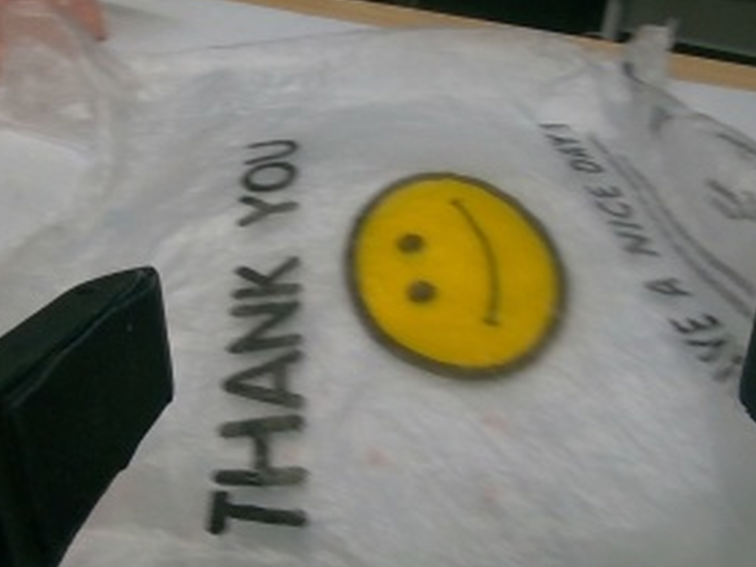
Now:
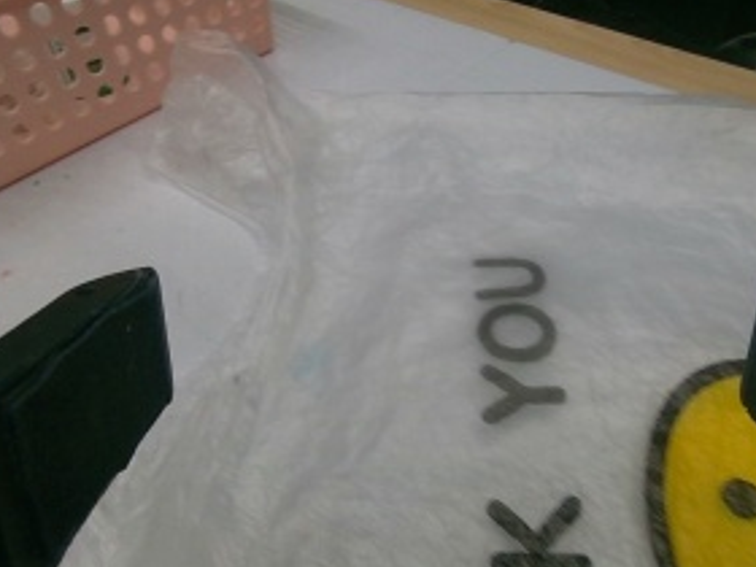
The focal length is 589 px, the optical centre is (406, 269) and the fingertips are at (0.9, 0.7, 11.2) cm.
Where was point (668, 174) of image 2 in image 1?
[402, 81]
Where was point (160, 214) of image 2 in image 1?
[4, 150]
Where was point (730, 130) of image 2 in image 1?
[448, 47]
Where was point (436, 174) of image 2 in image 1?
[228, 100]
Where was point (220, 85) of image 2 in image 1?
[43, 44]
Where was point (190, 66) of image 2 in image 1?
[16, 31]
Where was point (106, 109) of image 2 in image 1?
out of view
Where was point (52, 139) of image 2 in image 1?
out of view
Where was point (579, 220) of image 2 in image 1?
[332, 115]
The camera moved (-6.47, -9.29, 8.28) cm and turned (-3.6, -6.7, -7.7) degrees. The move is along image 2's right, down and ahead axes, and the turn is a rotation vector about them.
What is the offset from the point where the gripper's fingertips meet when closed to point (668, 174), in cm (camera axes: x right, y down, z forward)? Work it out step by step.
Match in image 1: (402, 81)
Lens distortion: small
With the camera's turn undone = (402, 81) rotated by (3.6, 6.7, 7.7) degrees = (500, 43)
Disparity in x = 500 - 668 = -168 px
Pixels from centre = 500 - 406 = 94 px
Depth = (focal length * move right - pixels from centre * move ahead) / disparity = (589 * (-6.47) - 94 * 8.28) / (-168) = (-3810.83 - 778.32) / (-168) = -4589.15 / (-168) = 27.3 cm
Right of the camera = (x - centre x) * depth / focal length = (668 - 406) * 27.3 / 589 = 12.1 cm
Down from the camera = (y - centre y) * depth / focal length = (174 - 269) * 27.3 / 589 = -4.4 cm
Offset = (right, down, depth) - fingertips = (12.1, -4.4, 27.3) - (0.9, 0.7, 11.2) = (11.2, -5.1, 16.1) cm
Between the fingers? no
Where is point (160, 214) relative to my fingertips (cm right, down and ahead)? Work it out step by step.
Match in image 1: (4, 150)
Lens distortion: small
With the camera's turn undone = (4, 150) rotated by (3.6, 6.7, 7.7) degrees = (112, 74)
Disparity in y = 74 - 214 = -140 px
Pixels from centre = 74 - 269 = -195 px
Depth = (focal length * move down - pixels from centre * move ahead) / disparity = (589 * (-9.29) - (-195) * 8.28) / (-140) = (-5471.81 - (-1614.6)) / (-140) = -3857.21 / (-140) = 27.6 cm
Right of the camera = (x - centre x) * depth / focal length = (160 - 406) * 27.6 / 589 = -11.5 cm
Down from the camera = (y - centre y) * depth / focal length = (214 - 269) * 27.6 / 589 = -2.6 cm
Offset = (right, down, depth) - fingertips = (-11.5, -2.6, 27.6) - (0.9, 0.7, 11.2) = (-12.4, -3.3, 16.4) cm
Between the fingers? no
